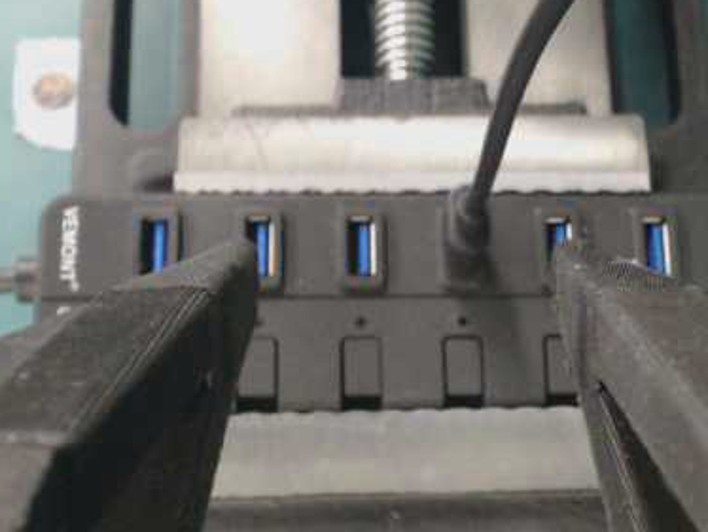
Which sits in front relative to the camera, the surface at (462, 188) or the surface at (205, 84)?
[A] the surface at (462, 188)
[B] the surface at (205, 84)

A

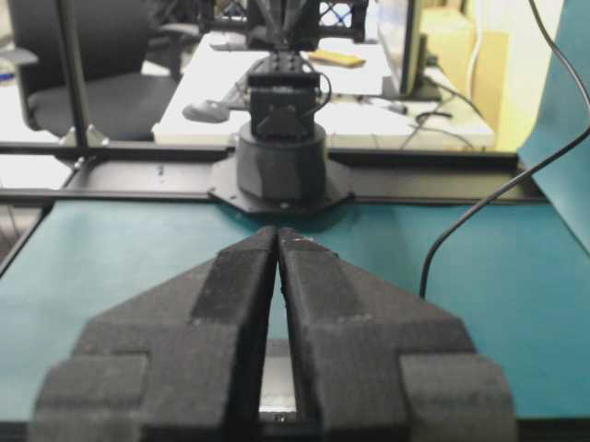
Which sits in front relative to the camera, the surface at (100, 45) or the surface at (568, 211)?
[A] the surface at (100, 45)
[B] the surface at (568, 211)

B

